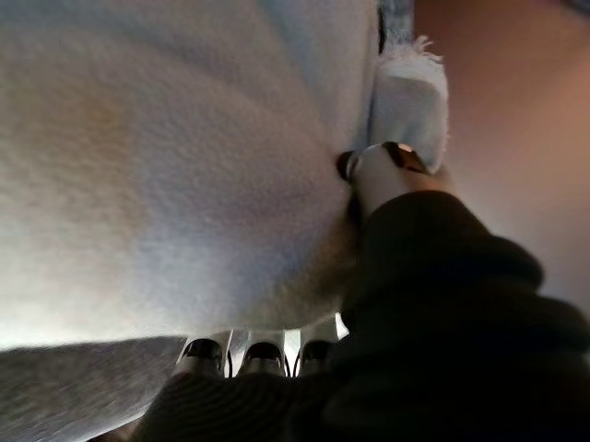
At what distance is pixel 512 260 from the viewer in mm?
47

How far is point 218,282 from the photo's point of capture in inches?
2.62

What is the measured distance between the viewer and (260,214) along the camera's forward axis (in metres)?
0.069

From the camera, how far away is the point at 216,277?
6.6cm

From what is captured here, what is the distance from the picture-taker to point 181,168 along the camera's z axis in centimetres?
6.1

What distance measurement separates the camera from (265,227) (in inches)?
2.75
